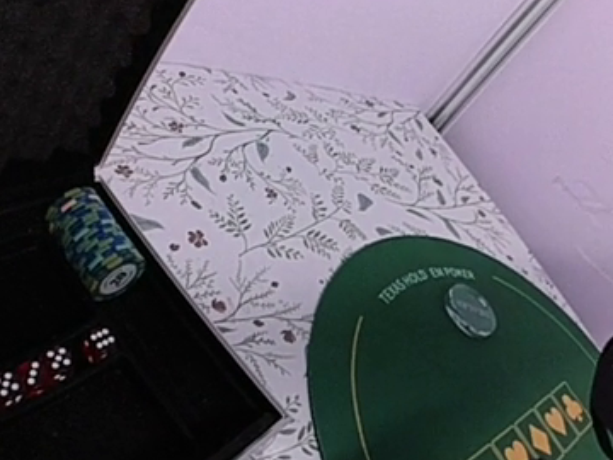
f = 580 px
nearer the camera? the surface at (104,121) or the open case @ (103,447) open case @ (103,447)
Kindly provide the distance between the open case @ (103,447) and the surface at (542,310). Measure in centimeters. 53.4
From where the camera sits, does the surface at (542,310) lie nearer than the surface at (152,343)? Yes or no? no
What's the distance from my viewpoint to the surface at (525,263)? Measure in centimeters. 71.2
